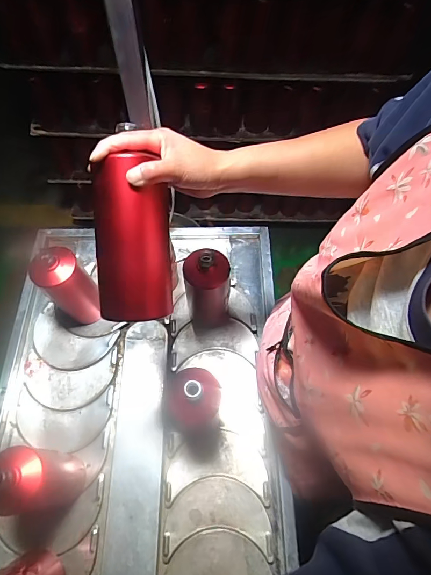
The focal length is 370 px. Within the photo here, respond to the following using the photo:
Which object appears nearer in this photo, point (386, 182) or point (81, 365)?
point (386, 182)

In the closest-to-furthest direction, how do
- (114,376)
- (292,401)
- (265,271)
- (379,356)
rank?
(379,356), (292,401), (114,376), (265,271)

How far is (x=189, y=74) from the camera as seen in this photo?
1.135 metres

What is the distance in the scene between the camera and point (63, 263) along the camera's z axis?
26.64 inches

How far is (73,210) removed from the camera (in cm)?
171.9

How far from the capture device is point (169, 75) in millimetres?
1135

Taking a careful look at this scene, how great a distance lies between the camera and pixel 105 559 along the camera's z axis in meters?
0.609

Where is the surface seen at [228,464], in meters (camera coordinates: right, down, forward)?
(0.024, 0.319, 0.674)

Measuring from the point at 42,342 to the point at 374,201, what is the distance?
69.8 centimetres

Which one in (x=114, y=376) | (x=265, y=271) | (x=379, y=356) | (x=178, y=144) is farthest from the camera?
(x=265, y=271)

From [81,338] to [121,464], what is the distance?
0.870 ft

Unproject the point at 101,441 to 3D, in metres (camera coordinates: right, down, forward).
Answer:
(-0.211, 0.285, 0.690)

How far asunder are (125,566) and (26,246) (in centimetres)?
164.3

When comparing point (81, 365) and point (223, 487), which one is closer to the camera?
point (223, 487)

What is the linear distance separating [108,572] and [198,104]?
1.238 metres

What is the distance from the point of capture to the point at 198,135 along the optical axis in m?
1.306

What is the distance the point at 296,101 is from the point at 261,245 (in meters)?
0.612

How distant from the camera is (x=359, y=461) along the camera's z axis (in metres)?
0.256

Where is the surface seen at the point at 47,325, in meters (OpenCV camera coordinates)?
(-0.354, 0.081, 0.786)

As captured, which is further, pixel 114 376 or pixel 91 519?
pixel 114 376

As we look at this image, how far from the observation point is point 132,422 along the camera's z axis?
703 millimetres

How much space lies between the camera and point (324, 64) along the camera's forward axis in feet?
3.526

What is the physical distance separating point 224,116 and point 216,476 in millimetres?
1088
